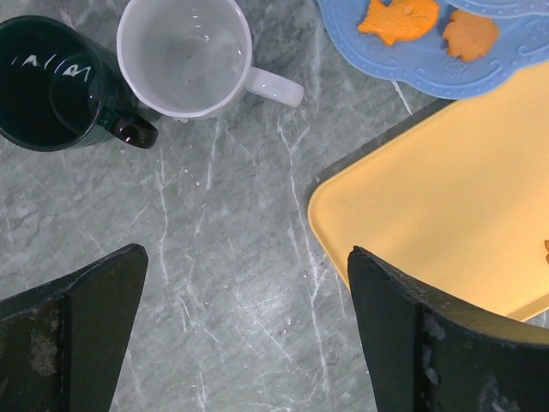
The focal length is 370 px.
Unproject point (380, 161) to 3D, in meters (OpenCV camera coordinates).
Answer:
(0.097, -0.040, 0.344)

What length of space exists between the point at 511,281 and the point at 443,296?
338 millimetres

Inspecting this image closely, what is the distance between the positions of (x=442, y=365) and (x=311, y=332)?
12.55 inches

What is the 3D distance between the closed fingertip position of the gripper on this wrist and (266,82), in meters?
0.15

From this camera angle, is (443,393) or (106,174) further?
(106,174)

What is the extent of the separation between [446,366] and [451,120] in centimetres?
31.3

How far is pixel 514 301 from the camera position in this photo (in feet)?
1.23

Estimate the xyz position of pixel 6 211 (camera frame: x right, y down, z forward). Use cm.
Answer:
(-25.9, 0.5, 34.4)

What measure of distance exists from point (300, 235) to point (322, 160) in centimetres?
7.4

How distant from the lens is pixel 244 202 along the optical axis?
0.35 m

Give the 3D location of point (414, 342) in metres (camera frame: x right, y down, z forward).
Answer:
(0.032, 0.031, 0.086)

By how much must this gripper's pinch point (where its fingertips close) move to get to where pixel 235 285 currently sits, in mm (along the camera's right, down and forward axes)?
(-27, 60, 216)

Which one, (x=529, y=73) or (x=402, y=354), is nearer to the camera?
(x=402, y=354)

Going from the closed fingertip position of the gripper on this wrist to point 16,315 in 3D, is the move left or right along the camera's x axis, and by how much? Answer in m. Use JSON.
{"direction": "left", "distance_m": 0.042}

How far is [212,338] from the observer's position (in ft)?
1.23

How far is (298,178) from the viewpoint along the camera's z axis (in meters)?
0.35

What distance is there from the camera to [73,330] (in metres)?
0.09

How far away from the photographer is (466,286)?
0.37 m

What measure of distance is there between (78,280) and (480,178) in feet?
1.16

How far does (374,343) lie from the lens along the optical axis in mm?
116

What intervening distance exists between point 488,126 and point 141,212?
0.33m

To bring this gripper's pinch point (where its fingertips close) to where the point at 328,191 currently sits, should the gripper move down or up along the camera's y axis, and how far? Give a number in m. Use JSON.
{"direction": "up", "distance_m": 0.032}

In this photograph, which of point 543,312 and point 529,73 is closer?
point 529,73

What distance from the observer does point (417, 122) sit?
0.34 m

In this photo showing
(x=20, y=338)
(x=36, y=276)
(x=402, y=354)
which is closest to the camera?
(x=20, y=338)

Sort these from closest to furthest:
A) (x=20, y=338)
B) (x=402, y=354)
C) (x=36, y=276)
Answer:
1. (x=20, y=338)
2. (x=402, y=354)
3. (x=36, y=276)

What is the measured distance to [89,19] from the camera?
31.3cm
